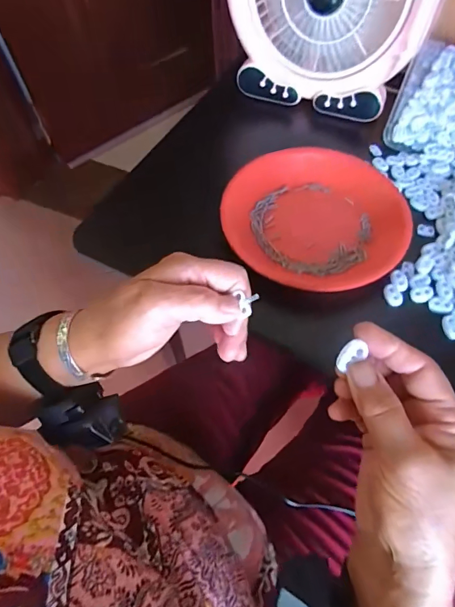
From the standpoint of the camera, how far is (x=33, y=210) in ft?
4.826

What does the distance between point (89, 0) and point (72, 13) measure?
0.097 m

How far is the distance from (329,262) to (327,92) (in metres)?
0.260

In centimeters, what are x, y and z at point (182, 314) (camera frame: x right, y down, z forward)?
(-2.7, 0.7, 24.6)

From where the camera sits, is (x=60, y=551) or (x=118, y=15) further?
(x=118, y=15)

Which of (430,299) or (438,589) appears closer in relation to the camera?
(438,589)

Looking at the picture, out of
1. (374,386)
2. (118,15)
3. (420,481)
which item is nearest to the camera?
(420,481)

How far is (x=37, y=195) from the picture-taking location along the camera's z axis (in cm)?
159.3

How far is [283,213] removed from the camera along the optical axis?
17.51 inches

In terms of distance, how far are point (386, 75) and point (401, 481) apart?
47.1 cm

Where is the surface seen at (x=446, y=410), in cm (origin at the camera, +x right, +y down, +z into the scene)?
(12.4, 6.0, 21.9)

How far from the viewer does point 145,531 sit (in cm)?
27.1

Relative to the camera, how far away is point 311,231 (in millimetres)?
428

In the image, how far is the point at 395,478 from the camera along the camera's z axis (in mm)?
201

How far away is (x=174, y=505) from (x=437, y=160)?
471 mm

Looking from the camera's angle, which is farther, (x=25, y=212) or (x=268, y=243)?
(x=25, y=212)

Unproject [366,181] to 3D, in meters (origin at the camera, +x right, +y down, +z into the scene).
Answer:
(0.161, -0.141, 0.447)

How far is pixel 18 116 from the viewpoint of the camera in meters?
1.399

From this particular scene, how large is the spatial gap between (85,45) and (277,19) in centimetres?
126.4

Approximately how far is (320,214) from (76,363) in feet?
0.989

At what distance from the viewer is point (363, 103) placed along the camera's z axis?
501mm

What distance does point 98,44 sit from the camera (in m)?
1.460

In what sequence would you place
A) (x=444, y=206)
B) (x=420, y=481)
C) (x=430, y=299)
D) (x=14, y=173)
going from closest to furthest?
1. (x=420, y=481)
2. (x=430, y=299)
3. (x=444, y=206)
4. (x=14, y=173)
